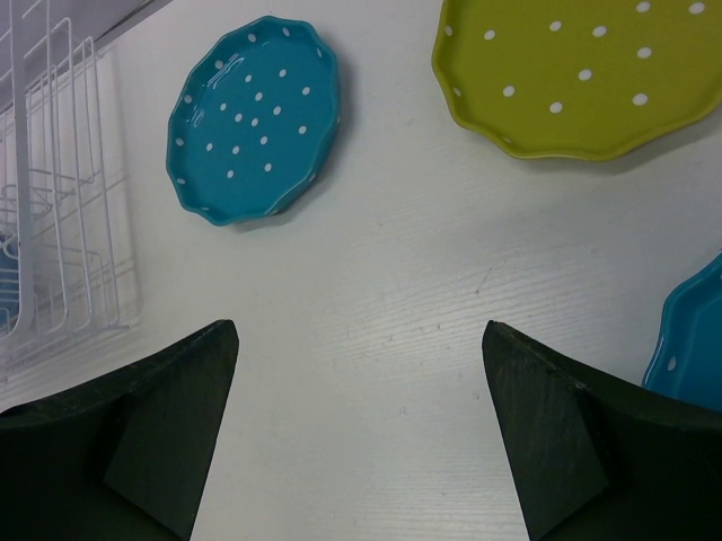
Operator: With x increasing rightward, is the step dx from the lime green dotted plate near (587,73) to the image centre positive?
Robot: no
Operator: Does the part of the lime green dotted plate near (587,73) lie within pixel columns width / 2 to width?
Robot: yes
